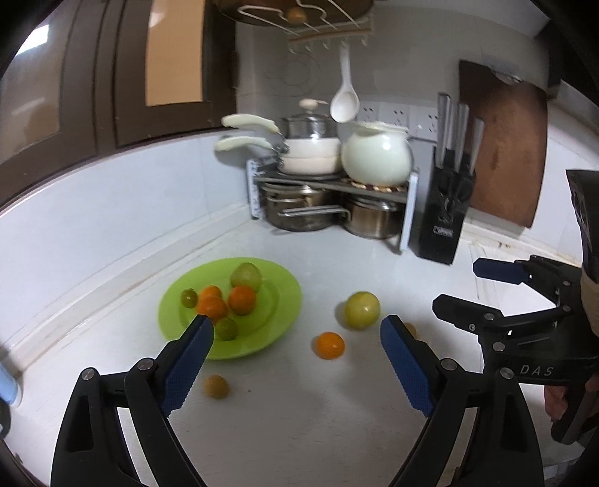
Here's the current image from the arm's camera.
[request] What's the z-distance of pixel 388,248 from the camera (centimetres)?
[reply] 48.5 centimetres.
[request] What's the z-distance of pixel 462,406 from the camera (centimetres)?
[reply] 4.6 centimetres.
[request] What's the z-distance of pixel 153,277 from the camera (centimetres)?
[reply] 40.4 centimetres.
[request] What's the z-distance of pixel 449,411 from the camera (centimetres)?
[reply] 4.6 centimetres.
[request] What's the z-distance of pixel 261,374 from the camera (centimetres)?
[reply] 23.9 centimetres.
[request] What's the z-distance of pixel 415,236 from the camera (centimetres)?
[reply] 53.0 centimetres.
